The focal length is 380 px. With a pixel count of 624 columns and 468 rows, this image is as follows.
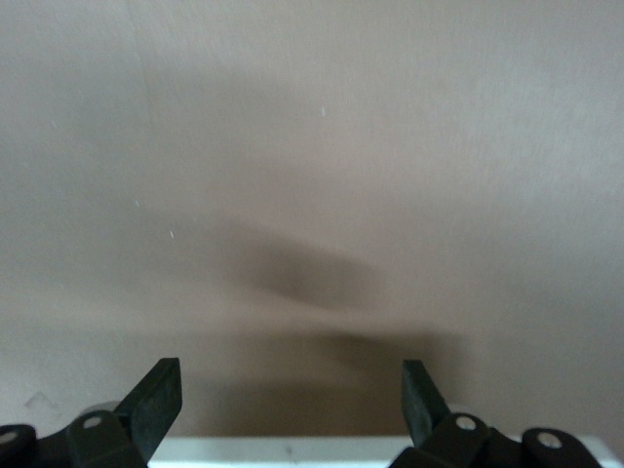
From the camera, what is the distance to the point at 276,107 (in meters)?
0.187

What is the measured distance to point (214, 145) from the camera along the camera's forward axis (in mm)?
196

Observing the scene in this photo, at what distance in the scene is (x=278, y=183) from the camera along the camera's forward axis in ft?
0.655

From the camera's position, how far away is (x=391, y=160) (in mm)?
191

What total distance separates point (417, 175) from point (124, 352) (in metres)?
0.213

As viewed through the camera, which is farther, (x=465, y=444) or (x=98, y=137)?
(x=98, y=137)

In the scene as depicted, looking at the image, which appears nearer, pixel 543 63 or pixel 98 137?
pixel 543 63

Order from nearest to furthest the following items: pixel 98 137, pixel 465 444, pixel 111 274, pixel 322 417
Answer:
pixel 465 444 < pixel 98 137 < pixel 111 274 < pixel 322 417

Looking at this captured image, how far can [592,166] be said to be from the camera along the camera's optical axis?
7.21 inches

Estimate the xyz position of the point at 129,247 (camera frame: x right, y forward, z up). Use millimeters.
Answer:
(-108, 219, -5)

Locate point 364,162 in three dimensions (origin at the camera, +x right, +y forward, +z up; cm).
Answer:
(2.5, 19.2, 3.9)

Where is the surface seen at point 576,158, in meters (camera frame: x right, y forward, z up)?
(0.128, 0.182, 0.039)

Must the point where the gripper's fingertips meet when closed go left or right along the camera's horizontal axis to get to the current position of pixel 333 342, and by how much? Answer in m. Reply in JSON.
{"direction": "right", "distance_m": 0.022}

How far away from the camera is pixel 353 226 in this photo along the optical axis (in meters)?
0.204

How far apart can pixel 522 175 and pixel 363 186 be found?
0.079 meters

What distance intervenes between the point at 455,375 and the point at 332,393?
7.7cm

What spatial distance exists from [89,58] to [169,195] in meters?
0.077

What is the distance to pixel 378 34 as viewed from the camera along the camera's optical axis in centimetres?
17.3

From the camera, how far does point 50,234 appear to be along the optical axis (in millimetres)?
221

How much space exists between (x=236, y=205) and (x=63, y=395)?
192 millimetres

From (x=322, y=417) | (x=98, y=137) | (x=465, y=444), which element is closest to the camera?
(x=465, y=444)

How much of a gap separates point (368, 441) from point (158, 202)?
7.98 inches

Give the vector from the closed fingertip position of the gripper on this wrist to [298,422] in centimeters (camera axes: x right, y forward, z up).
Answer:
(-0.1, 8.8, -6.1)

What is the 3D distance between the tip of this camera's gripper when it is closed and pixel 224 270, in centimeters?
8.2

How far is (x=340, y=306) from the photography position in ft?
0.723

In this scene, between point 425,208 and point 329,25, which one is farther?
point 425,208

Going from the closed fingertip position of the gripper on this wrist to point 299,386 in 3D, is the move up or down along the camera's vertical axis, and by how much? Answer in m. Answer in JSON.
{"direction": "down", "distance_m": 0.033}
